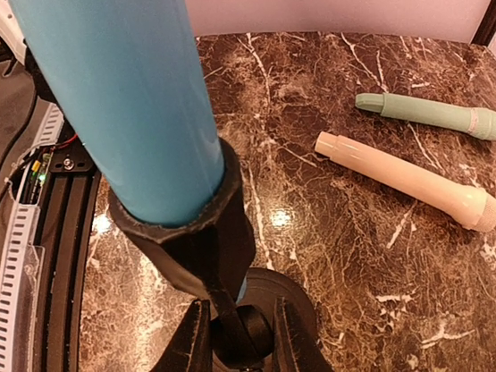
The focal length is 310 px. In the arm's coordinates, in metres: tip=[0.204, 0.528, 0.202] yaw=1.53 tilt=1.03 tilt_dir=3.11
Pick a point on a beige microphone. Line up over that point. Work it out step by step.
Beige microphone: pixel (470, 206)
Where the gripper would land: (246, 328)
Error right in the picture ≈ 0.240 m
Error up in the picture ≈ 0.093 m
Picture right, in the arm's axes = (cos(yaw), sin(yaw)) = (cos(1.53), sin(1.53)) = (0.041, 0.999)
Picture up, in the arm's axes = (-sin(yaw), cos(yaw)) = (-0.999, 0.041)
Move = error right · picture right + error up · picture up = 0.240 · (0.041, 0.999) + 0.093 · (-0.999, 0.041) = (-0.083, 0.244) m
New position = tip + move = (0.204, 0.528) + (-0.083, 0.244) = (0.121, 0.772) m
Distance to move = √((-0.083)² + 0.244²) = 0.258 m
Lined up to begin with (within 0.02 m)? 0.258 ≥ 0.02, so no
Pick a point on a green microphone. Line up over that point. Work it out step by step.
Green microphone: pixel (484, 123)
Where the gripper would land: (246, 328)
Error right in the picture ≈ 0.325 m
Error up in the picture ≈ 0.207 m
Picture right, in the arm's axes = (cos(yaw), sin(yaw)) = (cos(1.53), sin(1.53)) = (0.041, 0.999)
Picture up, in the arm's axes = (-sin(yaw), cos(yaw)) = (-0.999, 0.041)
Move = error right · picture right + error up · picture up = 0.325 · (0.041, 0.999) + 0.207 · (-0.999, 0.041) = (-0.193, 0.333) m
New position = tip + move = (0.204, 0.528) + (-0.193, 0.333) = (0.011, 0.861) m
Distance to move = √((-0.193)² + 0.333²) = 0.385 m
Lined up to begin with (within 0.02 m)? 0.385 ≥ 0.02, so no
